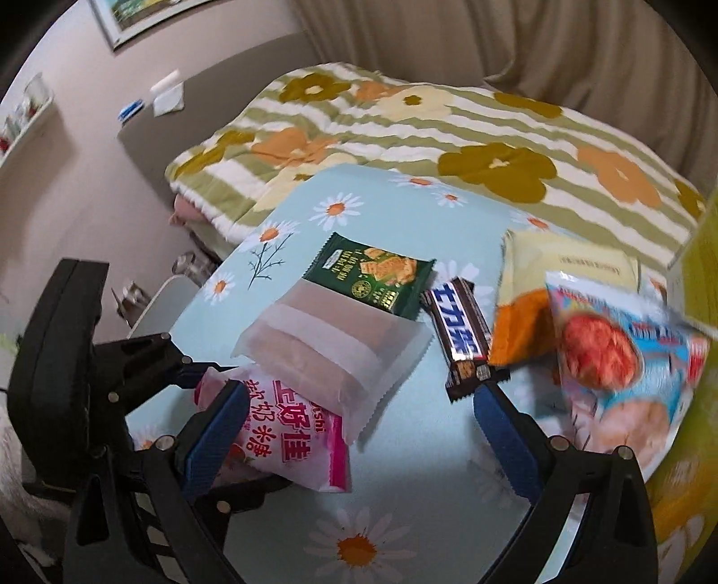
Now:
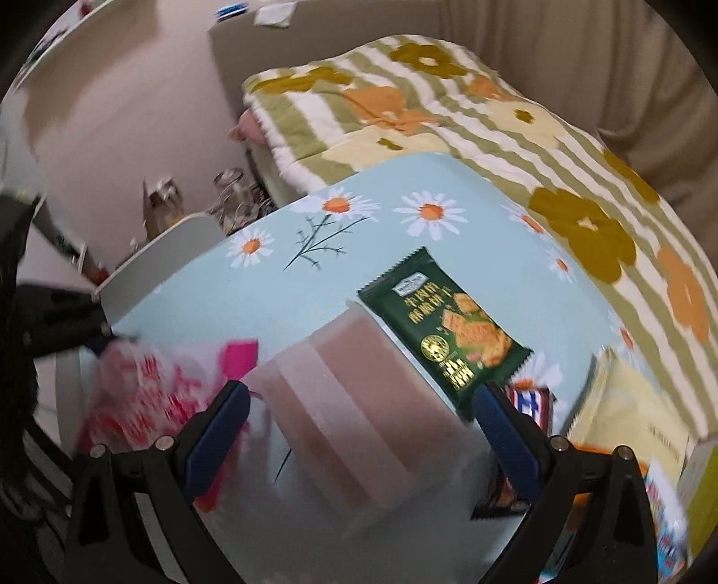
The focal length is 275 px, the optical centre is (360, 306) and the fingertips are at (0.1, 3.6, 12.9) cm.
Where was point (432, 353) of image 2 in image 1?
[360, 292]
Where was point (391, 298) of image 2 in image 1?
[322, 273]
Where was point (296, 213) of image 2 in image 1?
[243, 252]
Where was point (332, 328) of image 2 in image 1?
[291, 292]
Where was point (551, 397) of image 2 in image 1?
[465, 283]
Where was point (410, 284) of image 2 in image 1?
[332, 259]
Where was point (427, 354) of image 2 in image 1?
[357, 294]
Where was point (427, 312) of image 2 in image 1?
[349, 270]
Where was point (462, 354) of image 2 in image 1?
[382, 284]
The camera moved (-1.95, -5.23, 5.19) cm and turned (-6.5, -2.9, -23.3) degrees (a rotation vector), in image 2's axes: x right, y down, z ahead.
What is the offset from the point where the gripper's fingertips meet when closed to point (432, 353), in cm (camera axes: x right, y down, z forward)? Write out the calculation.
In image 1: (360, 292)
Lens distortion: small
Corrected for the turn = (360, 292) rotated by (6.5, 2.9, 23.3) degrees = (386, 265)
Parallax in y = 265 - 353 = -88 px
Pixels from centre = 265 - 306 = -41 px
Depth = (focal length * move down - pixels from centre * move ahead) / parallax = (275 * (-5.23) - (-41) * 5.19) / (-88) = (-1438.25 - (-212.79)) / (-88) = -1225.46 / (-88) = 13.9 cm
Right of the camera ≈ 3.8 cm
Down from the camera ≈ 2.5 cm
From the fingertips = (right, down, depth) - fingertips = (3.8, 2.5, 13.9) - (0.1, 3.6, 12.9) = (3.7, -1.1, 1.0) cm
Would closing now pinch that exact spot? maybe
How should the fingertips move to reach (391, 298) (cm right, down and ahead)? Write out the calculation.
In image 1: (322, 273)
Lens distortion: small
Corrected for the turn = (322, 273) rotated by (6.5, 2.9, 23.3) degrees = (358, 232)
Parallax in y = 232 - 298 = -66 px
Pixels from centre = 232 - 306 = -74 px
Depth = (focal length * move down - pixels from centre * move ahead) / parallax = (275 * (-5.23) - (-74) * 5.19) / (-66) = (-1438.25 - (-384.06)) / (-66) = -1054.19 / (-66) = 16.0 cm
Right of the camera = (x - centre x) * depth / focal length = (391 - 360) * 16.0 / 275 = 1.8 cm
Down from the camera = (y - centre y) * depth / focal length = (298 - 306) * 16.0 / 275 = -0.5 cm
From the fingertips = (right, down, depth) - fingertips = (1.8, -0.5, 16.0) - (0.1, 3.6, 12.9) = (1.7, -4.1, 3.1) cm
Would closing now pinch that exact spot? no
